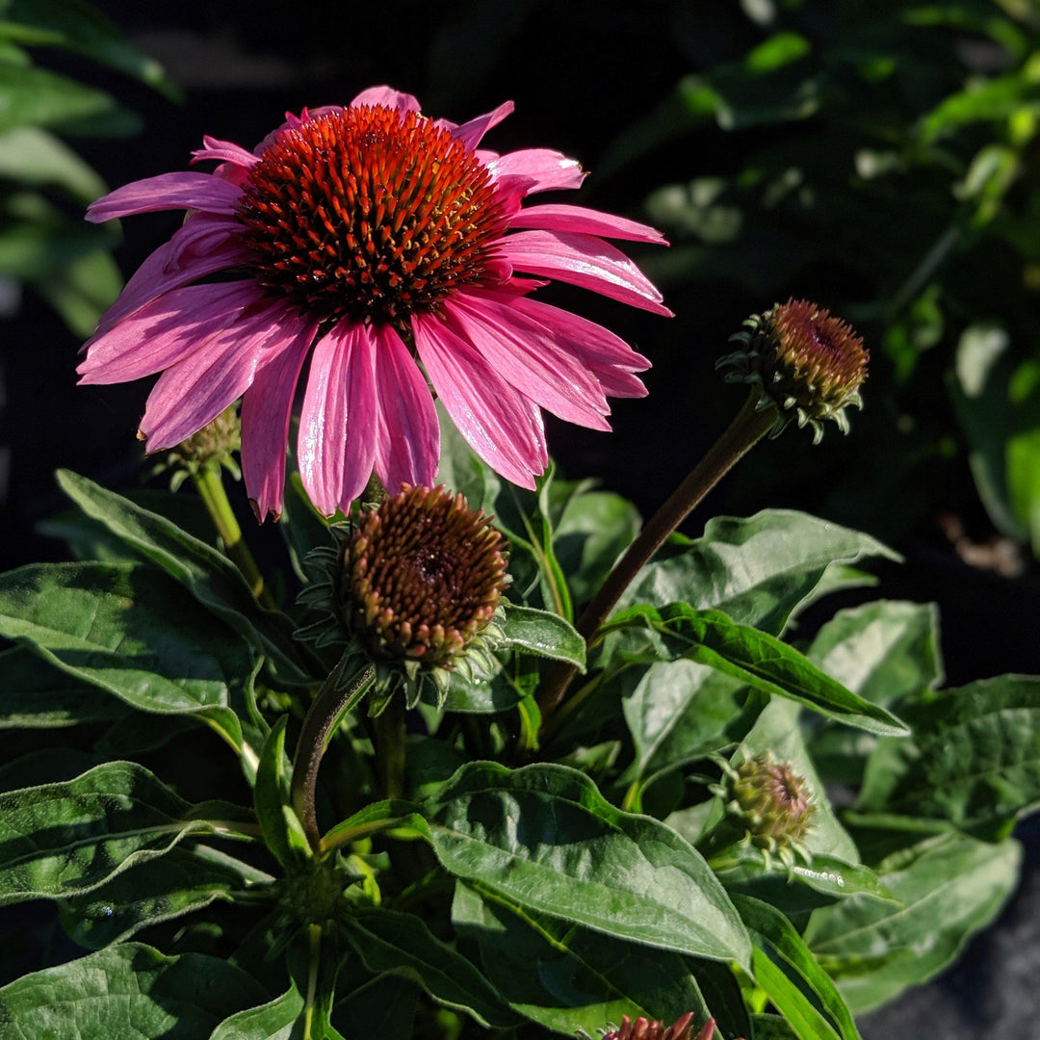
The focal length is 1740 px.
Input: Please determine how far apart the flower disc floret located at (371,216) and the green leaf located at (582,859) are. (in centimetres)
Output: 10.1
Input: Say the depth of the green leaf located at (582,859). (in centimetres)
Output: 24.9
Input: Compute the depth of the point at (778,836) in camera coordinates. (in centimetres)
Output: 27.9
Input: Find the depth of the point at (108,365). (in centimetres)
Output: 24.4
